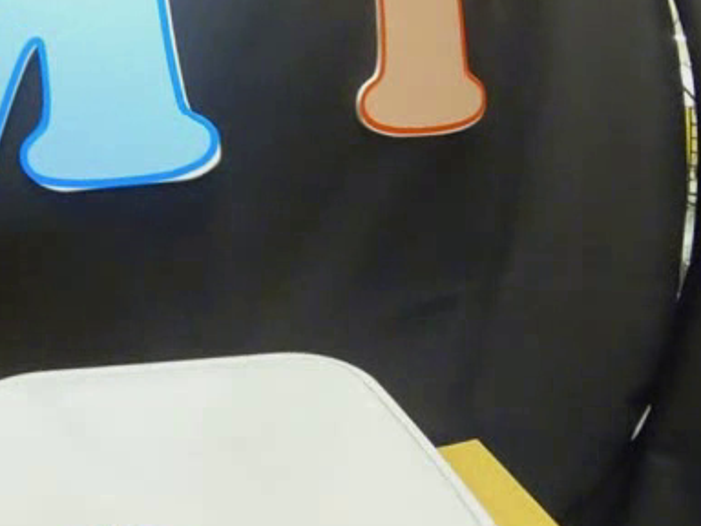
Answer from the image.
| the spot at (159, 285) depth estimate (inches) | 17.9 |
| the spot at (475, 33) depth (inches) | 20.7 |
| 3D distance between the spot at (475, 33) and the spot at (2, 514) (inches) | 22.3 |
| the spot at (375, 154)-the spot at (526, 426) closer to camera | spot at (375, 154) |
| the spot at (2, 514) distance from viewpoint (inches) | 6.0 |
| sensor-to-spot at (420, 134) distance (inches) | 20.6 |
